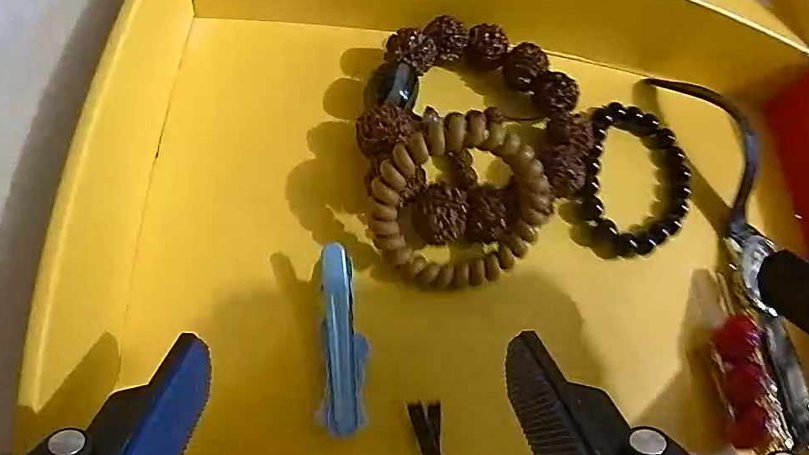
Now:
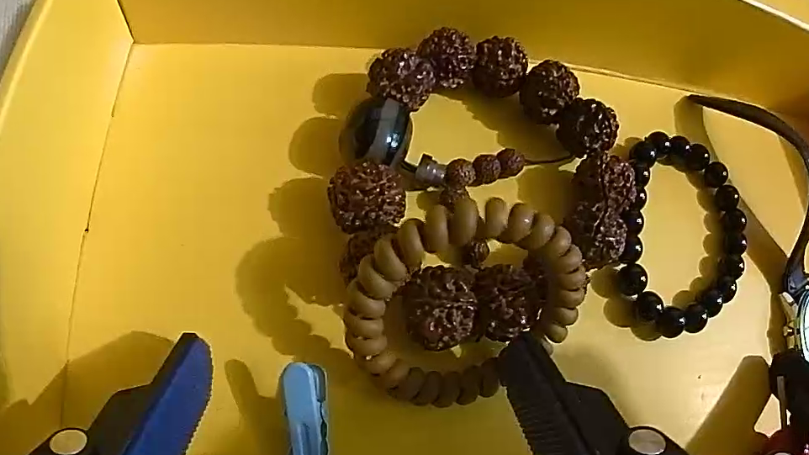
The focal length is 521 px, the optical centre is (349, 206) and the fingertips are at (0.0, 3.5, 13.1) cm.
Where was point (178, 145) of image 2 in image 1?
[234, 95]
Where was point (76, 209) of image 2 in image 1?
[149, 142]
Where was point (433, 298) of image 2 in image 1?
[435, 199]
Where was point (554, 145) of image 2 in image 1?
[529, 107]
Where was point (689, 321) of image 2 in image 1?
[640, 245]
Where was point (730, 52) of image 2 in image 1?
[681, 43]
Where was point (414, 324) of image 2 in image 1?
[420, 222]
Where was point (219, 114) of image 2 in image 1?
[267, 73]
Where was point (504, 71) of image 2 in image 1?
[490, 48]
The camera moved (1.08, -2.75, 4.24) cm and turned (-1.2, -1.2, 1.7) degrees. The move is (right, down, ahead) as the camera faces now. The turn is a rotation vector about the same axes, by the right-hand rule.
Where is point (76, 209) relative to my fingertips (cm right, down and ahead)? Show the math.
In image 1: (149, 142)
Lens distortion: too large to triangulate
Depth ≈ 13.3 cm
Right of the camera ≈ -7.7 cm
Down from the camera ≈ 0.1 cm
Offset = (right, down, depth) - fingertips = (-7.7, 0.1, 13.3) - (0.0, 3.5, 13.1) = (-7.7, -3.4, 0.2) cm
Between the fingers? no
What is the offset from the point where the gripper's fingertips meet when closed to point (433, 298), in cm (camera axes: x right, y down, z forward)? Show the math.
In image 1: (435, 199)
Lens distortion: small
Without the rotation = (435, 199) rotated by (1.2, 1.2, -1.7) degrees = (446, 185)
Disparity in y = 185 - 298 = -113 px
Pixels from centre = 185 - 206 = -21 px
Depth = (focal length · move down - pixels from centre · move ahead) / disparity = (521 · (-2.75) - (-21) · 4.24) / (-113) = (-1432.75 - (-89.04)) / (-113) = -1343.71 / (-113) = 11.9 cm
Right of the camera = (x - centre x) · depth / focal length = (433 - 349) · 11.9 / 521 = 1.9 cm
Down from the camera = (y - centre y) · depth / focal length = (298 - 206) · 11.9 / 521 = 2.1 cm
Offset = (right, down, depth) - fingertips = (1.9, 2.1, 11.9) - (0.0, 3.5, 13.1) = (1.9, -1.4, -1.2) cm
Between the fingers? maybe
